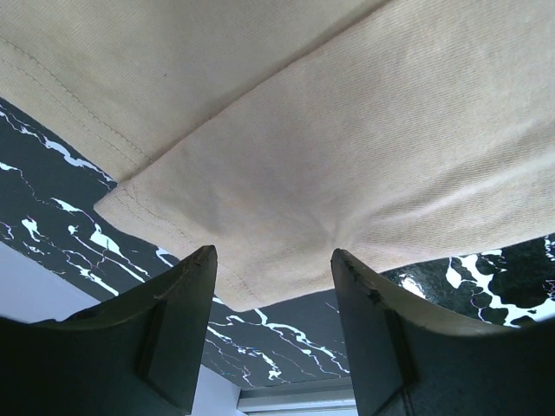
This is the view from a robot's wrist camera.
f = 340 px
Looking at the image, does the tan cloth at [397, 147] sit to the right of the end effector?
yep
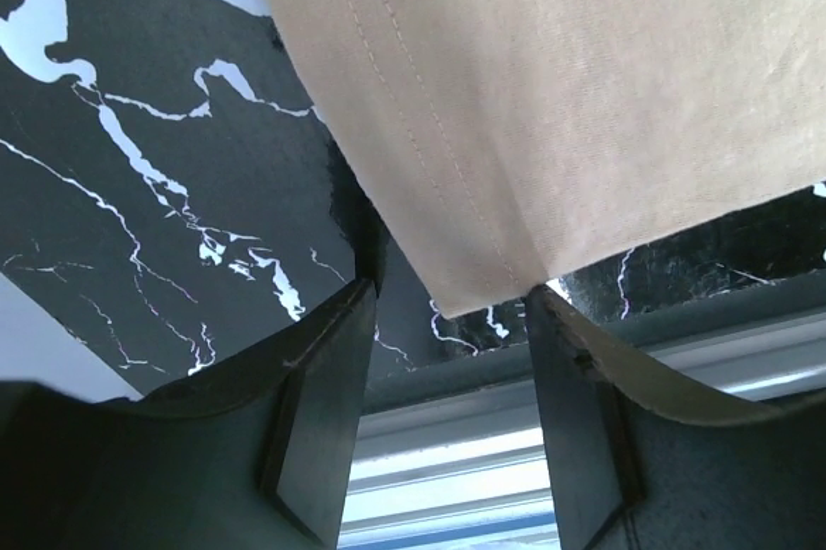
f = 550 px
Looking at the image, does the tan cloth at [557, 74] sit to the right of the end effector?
yep
